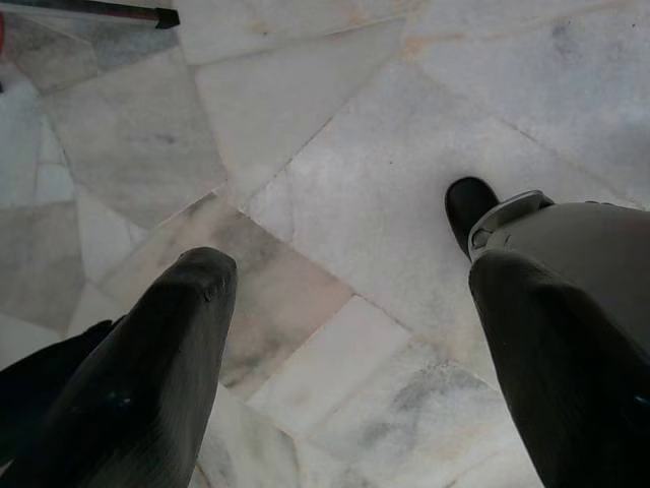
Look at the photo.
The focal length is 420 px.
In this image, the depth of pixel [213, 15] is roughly 0.62 meters.
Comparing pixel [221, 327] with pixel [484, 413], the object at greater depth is pixel [484, 413].
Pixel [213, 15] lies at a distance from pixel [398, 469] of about 0.79 meters.
